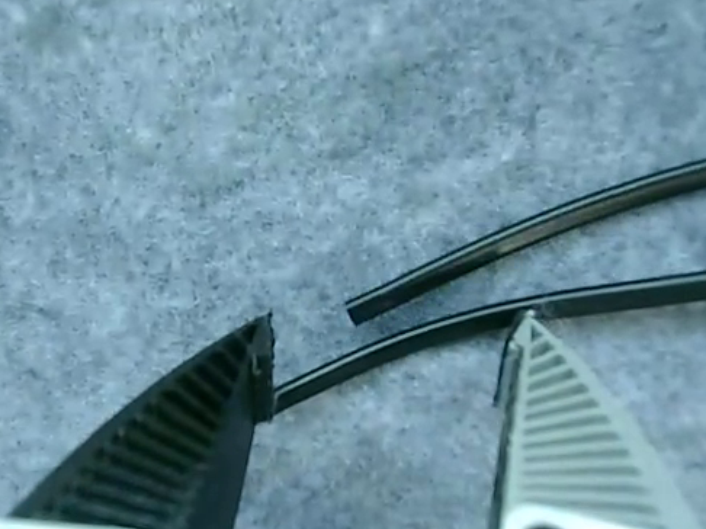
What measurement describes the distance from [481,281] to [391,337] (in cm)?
2.1

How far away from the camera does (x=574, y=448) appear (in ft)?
0.304

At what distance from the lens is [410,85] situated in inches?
4.84

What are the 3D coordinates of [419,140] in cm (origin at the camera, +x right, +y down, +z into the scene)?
(1.2, -2.4, 12.5)

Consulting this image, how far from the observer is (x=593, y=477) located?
0.088m

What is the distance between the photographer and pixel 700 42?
11.6 centimetres

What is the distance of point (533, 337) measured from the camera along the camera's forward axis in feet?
0.381

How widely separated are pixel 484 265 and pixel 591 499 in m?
0.052

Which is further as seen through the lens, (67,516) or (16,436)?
(16,436)

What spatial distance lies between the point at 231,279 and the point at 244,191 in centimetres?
1.9

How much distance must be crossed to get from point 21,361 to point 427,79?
0.108 meters

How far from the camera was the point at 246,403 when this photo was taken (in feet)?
0.369

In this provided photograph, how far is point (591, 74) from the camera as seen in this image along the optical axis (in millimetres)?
119

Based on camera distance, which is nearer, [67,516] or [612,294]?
[67,516]

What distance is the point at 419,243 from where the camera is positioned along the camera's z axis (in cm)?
12.9

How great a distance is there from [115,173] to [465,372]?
82 mm

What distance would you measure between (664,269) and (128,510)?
0.100 meters

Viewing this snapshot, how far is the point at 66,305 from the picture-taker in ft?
0.462

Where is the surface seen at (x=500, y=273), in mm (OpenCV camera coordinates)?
(28, 2, 128)

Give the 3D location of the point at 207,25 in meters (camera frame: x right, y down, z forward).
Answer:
(-0.028, -0.046, 0.125)

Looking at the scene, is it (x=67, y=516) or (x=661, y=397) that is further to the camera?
(x=661, y=397)
